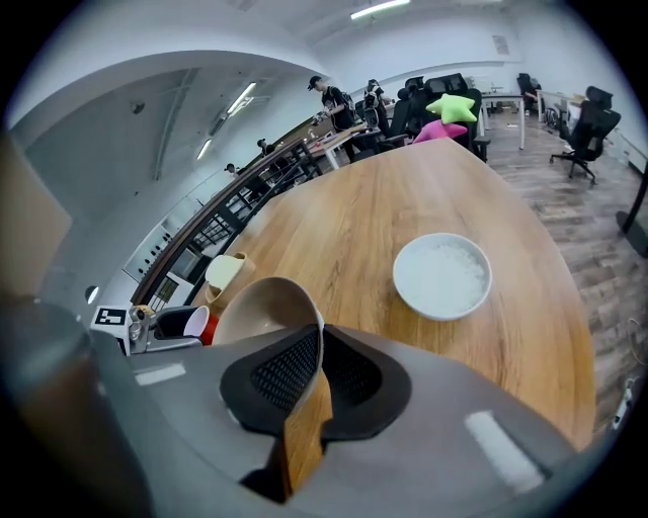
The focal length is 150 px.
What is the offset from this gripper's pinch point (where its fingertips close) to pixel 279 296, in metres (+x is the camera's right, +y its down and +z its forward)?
(-0.032, -0.014, 0.025)

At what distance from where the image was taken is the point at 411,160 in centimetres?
41.4

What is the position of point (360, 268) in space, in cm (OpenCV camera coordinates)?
(6.2, 2.4, 24.8)

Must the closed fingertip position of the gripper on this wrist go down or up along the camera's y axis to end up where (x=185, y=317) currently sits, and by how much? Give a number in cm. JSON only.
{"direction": "down", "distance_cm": 7.6}

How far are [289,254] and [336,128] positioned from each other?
269.0cm

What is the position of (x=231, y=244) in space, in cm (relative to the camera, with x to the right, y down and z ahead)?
(-54.9, -5.7, 83.4)

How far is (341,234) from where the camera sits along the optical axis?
1.096ft

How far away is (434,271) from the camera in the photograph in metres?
0.15

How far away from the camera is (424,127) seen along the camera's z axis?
0.81 meters

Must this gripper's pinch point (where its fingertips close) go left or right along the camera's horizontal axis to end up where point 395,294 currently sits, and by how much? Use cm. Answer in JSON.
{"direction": "right", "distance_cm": 10.4}

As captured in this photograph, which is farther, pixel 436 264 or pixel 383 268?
pixel 383 268

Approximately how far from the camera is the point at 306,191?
2.209 ft

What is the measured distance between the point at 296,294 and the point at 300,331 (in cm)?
3.6

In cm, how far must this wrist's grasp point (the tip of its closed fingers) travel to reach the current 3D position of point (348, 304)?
12.1

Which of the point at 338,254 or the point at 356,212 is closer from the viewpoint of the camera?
the point at 338,254

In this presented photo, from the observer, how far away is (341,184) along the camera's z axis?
53.0 centimetres

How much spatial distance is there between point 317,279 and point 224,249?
77.5 cm

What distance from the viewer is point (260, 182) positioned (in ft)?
7.74

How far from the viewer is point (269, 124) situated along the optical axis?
4.14 metres

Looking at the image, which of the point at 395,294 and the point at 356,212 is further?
the point at 356,212

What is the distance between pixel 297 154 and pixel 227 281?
1.76 metres

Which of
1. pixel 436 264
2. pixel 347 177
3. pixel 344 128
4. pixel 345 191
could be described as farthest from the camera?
pixel 344 128

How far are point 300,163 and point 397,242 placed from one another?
5.277 ft

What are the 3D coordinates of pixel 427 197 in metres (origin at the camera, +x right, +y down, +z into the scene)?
(0.218, -0.117, 0.274)

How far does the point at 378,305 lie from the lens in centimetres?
19.4

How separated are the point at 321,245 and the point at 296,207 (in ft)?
1.03

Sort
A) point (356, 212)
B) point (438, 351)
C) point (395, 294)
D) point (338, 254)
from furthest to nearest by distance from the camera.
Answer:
1. point (356, 212)
2. point (338, 254)
3. point (395, 294)
4. point (438, 351)
